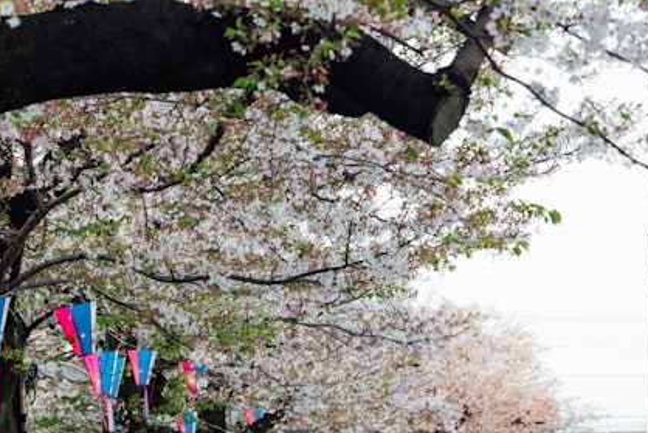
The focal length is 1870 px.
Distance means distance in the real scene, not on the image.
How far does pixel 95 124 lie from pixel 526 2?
5.49 m

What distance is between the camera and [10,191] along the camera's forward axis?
13.1 m

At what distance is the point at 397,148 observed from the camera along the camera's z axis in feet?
40.8

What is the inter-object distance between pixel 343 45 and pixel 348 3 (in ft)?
0.57

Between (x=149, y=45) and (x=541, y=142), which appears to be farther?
(x=541, y=142)

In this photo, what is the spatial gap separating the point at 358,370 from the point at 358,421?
8.59 meters

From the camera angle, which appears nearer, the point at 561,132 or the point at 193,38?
the point at 193,38

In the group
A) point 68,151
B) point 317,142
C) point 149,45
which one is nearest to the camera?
point 149,45

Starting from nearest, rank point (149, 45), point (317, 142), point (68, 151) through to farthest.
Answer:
point (149, 45), point (317, 142), point (68, 151)

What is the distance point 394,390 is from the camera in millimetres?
41118

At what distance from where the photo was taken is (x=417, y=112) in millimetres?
7036

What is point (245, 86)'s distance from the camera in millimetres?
7199

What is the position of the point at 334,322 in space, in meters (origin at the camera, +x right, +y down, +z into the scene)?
(0.12, 1.27, 22.53)

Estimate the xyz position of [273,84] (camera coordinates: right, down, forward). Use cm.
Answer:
(-19, -50, 716)

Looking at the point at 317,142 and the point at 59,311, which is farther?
the point at 59,311

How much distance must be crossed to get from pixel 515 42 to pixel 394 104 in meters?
0.66

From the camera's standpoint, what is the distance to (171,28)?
7022mm

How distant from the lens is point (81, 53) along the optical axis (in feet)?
22.7

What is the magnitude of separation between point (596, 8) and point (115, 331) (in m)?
12.4

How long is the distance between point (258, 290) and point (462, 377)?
60385 millimetres

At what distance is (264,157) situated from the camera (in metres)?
12.2

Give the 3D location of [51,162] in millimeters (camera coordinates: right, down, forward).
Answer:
(-1926, -384, 13209)

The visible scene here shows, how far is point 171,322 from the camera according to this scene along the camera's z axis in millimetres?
16366
